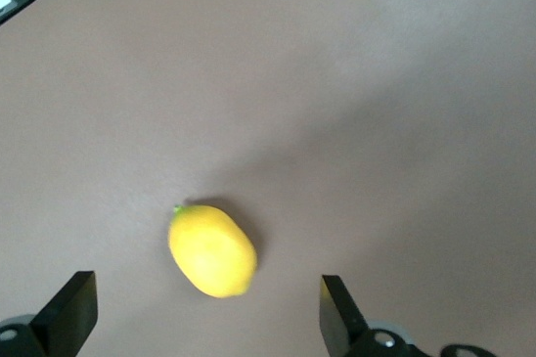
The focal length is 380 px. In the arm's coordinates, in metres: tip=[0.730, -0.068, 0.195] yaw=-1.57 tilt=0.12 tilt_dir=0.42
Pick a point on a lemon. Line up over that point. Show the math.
Lemon: pixel (213, 252)
Where the gripper would land: (230, 227)
Error right in the picture ≈ -0.013 m
Error up in the picture ≈ -0.019 m
Picture right, in the arm's axes = (cos(yaw), sin(yaw)) = (cos(-1.57), sin(-1.57)) = (0.001, -1.000)
Picture up, in the arm's axes = (-sin(yaw), cos(yaw)) = (1.000, 0.001)
Move = error right · picture right + error up · picture up = -0.013 · (0.001, -1.000) + (-0.019) · (1.000, 0.001) = (-0.019, 0.013) m
Target = tip + move = (0.730, -0.068) + (-0.019, 0.013) = (0.711, -0.055) m
Distance to move = √((-0.019)² + 0.013²) = 0.023 m
Lined up before moving (within 0.02 m)? 0.023 ≥ 0.02, so no
